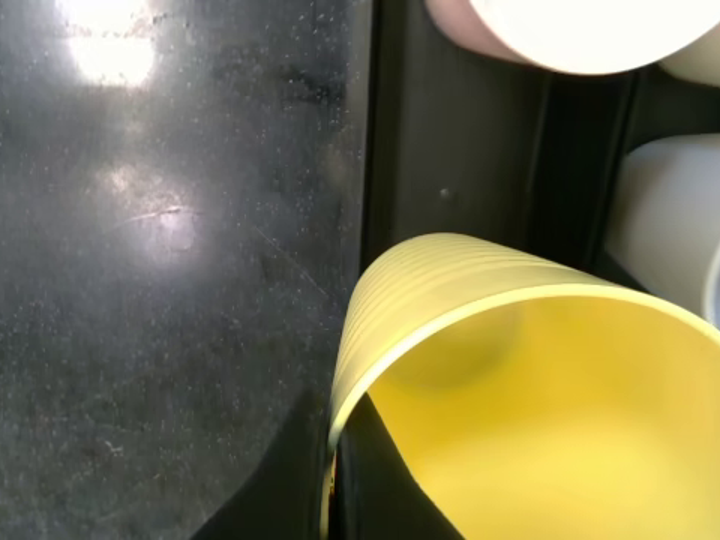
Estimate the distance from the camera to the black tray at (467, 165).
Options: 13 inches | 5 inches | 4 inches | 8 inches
8 inches
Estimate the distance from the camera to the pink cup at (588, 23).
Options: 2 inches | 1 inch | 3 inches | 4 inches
4 inches
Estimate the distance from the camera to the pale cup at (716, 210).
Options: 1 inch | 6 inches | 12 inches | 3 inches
6 inches
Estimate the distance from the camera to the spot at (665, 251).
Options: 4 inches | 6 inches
6 inches
